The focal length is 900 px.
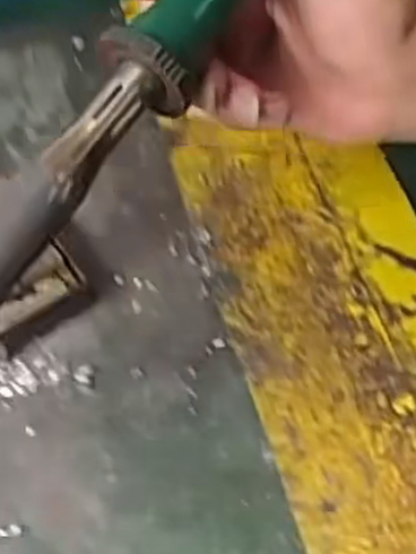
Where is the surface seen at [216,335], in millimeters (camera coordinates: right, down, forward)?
(4, 24, 360)

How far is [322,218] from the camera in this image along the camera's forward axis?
0.387 meters

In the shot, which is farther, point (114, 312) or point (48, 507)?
point (114, 312)

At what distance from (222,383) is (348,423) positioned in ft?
0.168

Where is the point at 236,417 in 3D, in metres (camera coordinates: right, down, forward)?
(0.011, 0.054, 0.338)

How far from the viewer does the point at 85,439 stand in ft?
1.108

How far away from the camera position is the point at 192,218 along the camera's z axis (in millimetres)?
395

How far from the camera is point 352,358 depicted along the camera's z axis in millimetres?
347

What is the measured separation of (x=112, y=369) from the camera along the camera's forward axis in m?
0.355

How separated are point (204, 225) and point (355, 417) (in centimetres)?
11.1

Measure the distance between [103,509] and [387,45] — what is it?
191 mm

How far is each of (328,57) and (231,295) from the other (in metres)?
0.105

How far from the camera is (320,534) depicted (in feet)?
1.017

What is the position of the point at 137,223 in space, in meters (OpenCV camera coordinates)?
(-0.031, -0.023, 0.396)

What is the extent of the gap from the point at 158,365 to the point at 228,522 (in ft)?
0.231

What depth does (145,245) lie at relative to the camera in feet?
1.267

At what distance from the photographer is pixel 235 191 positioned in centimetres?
40.1

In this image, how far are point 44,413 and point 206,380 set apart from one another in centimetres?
6.4

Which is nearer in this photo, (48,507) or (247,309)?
(48,507)

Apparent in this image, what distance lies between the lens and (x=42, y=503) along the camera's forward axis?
32.5 cm
